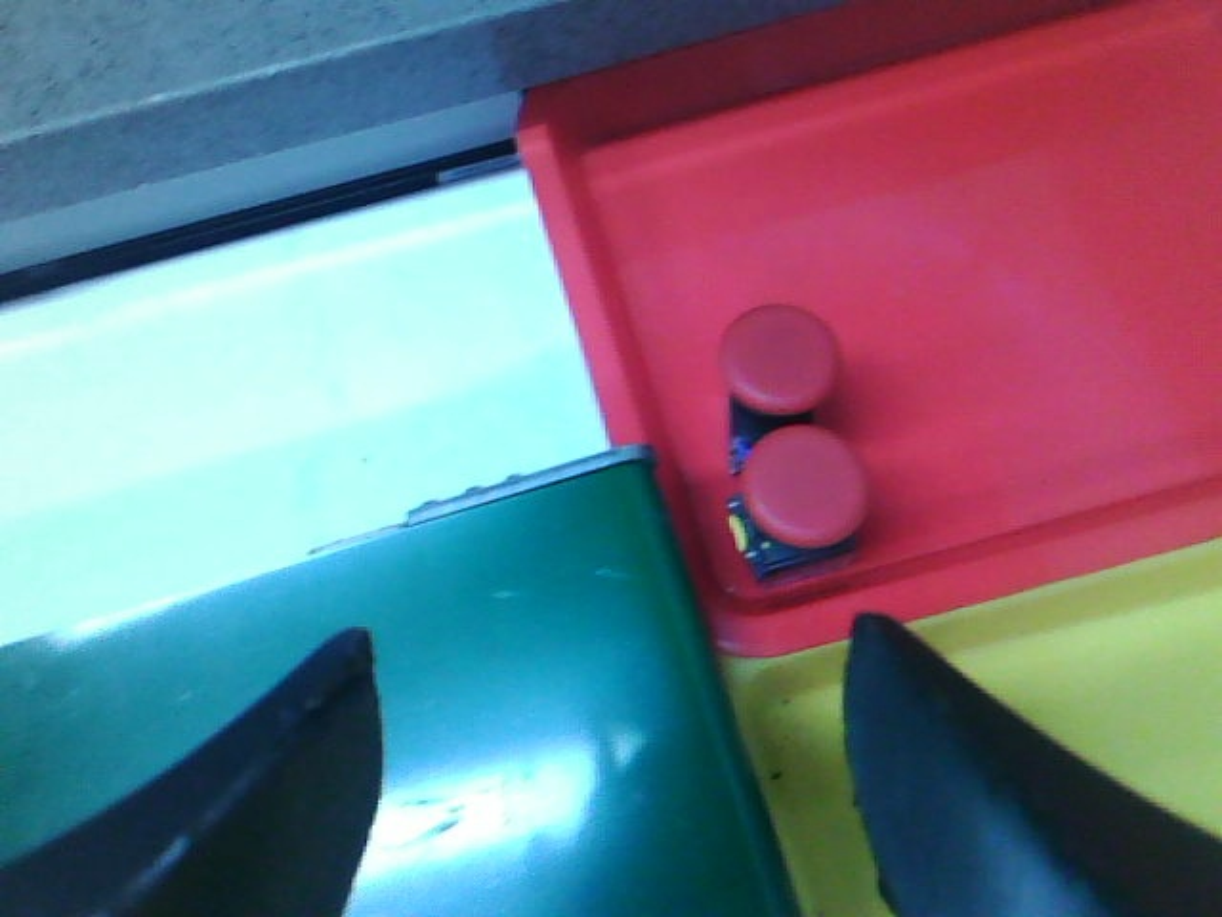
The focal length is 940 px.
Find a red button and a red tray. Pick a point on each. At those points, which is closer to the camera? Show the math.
Red button: pixel (804, 478), depth: about 27.6 cm
Red tray: pixel (995, 211), depth: about 38.7 cm
Compare the depths: 27.6 < 38.7
Closer to the camera: red button
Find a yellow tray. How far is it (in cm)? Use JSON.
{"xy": [1104, 658], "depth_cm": 32.4}
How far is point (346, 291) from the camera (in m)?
0.403
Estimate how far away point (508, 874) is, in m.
0.256
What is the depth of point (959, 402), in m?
0.360
